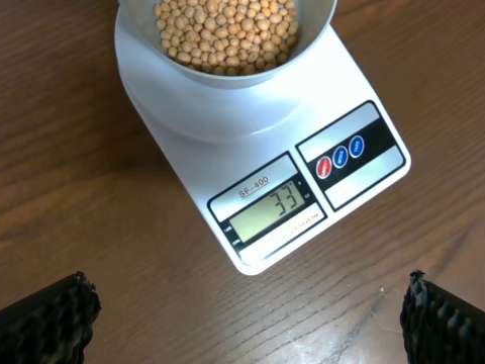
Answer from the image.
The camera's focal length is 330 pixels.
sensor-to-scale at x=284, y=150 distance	22.8 centimetres
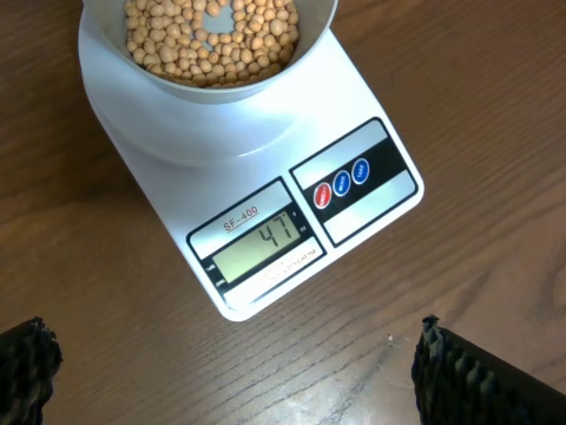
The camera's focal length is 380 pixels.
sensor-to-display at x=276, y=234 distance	22.8 centimetres
